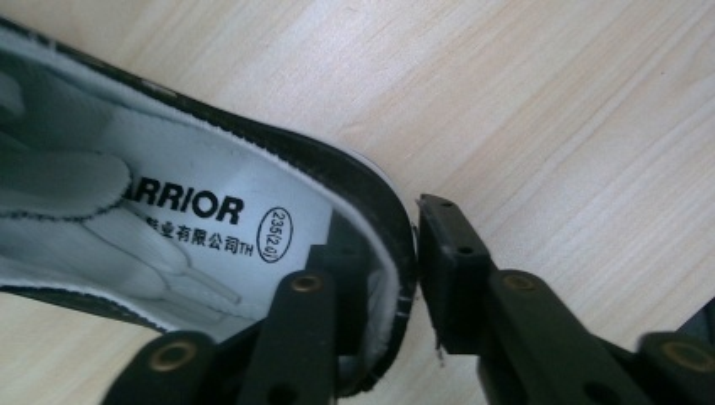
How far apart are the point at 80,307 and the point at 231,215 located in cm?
6.5

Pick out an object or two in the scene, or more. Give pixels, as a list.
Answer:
- heel collar (397,253)

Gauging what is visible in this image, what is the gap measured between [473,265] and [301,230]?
6.6 cm

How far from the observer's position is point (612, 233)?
0.466 feet

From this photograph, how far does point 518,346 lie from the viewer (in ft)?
0.194

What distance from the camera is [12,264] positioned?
0.386 ft

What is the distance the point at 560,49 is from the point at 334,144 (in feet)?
0.303

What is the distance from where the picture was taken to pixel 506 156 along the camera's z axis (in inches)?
5.52

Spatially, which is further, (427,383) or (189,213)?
(427,383)

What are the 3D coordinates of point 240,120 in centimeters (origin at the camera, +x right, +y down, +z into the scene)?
(-4.2, -2.9, 13.1)

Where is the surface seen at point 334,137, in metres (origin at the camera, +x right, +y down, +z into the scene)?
(-0.009, -0.025, 0.139)

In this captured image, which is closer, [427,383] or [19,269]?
[19,269]

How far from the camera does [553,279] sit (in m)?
0.143

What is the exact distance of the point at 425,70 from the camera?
5.41 inches

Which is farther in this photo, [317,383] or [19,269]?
[19,269]

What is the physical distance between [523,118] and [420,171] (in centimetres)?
4.4

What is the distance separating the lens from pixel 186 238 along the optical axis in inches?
4.97

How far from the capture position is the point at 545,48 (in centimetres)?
13.7
